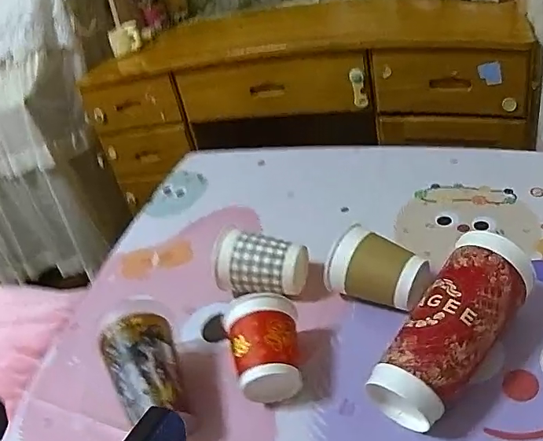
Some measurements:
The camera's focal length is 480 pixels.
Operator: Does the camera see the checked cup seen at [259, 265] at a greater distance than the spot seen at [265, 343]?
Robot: Yes
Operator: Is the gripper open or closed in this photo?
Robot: Too little of the gripper is visible to tell whether it is open or closed.
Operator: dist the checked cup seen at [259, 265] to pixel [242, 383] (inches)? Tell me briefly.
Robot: 6.4 inches or so.
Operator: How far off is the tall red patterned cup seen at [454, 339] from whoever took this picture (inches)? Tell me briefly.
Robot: 16.6 inches or so.
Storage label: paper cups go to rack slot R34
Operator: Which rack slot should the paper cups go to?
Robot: The paper cups should go to rack slot R34.
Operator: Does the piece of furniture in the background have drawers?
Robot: Yes, it has drawers
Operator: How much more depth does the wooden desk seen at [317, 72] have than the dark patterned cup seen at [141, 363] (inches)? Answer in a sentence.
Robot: My estimate is 35.2 inches.
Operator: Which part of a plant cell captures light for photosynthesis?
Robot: The chloroplast
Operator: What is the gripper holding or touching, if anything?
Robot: Nothing that can be seen
